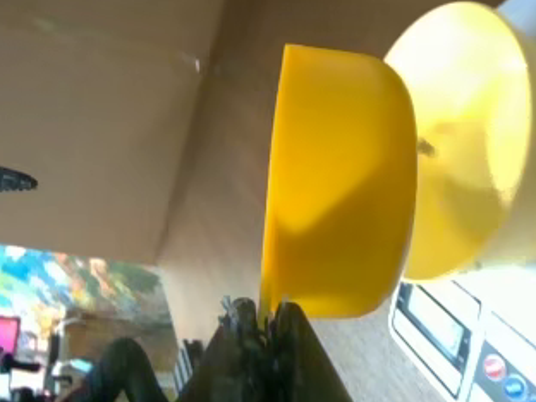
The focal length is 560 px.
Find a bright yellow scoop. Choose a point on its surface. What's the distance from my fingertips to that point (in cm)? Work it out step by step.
Where the fingertips would meet: pixel (272, 329), depth ≈ 9.5 cm
Bright yellow scoop: pixel (341, 184), depth ≈ 10.8 cm
Forward = object depth - fingertip depth = 10.8 - 9.5 = 1.3 cm
Right of the fingertips ≈ 1.3 cm
Down from the fingertips ≈ -2.3 cm
Distance = √(forward² + right² + down²) = √(1.3² + 1.3² + (-2.3)²) = 2.9 cm
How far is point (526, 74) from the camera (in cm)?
18.9
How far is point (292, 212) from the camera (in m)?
0.106
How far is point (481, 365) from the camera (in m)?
0.268
